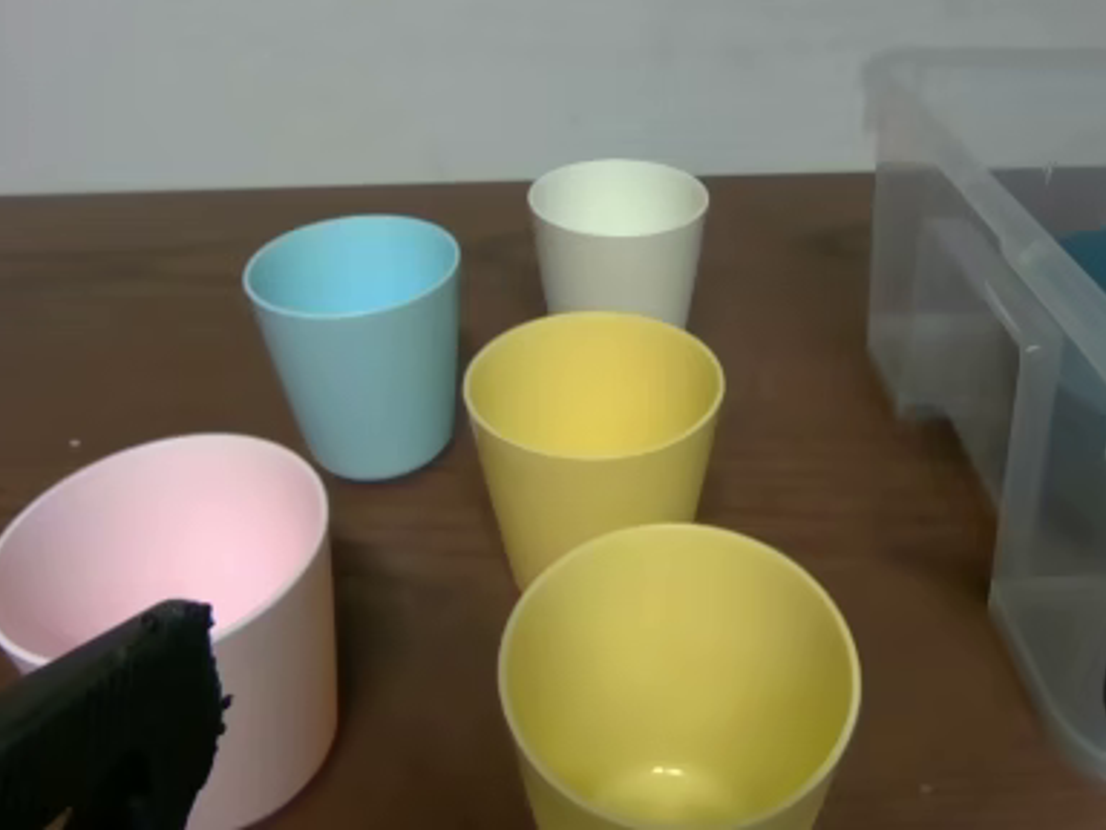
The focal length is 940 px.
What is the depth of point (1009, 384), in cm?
28.9
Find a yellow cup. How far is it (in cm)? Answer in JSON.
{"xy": [591, 387], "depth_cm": 31.8}
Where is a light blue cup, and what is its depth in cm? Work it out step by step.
Location: (355, 280)
Opposite edges: (352, 217), (352, 479)
Size in pixels = 479 - 217 = 262 px
Physical size ≈ 10.0 cm
Depth = focal length × physical size / size in pixels = 940 × 10.0 / 262 = 35.9 cm
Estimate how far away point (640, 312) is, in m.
0.39
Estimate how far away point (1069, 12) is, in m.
0.57
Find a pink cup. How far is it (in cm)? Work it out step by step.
Location: (188, 517)
Opposite edges: (69, 478), (335, 725)
Size in pixels = √((335 - 69)² + (725 - 478)²) = 363 px
Physical size ≈ 9.5 cm
Depth = focal length × physical size / size in pixels = 940 × 9.5 / 363 = 24.6 cm
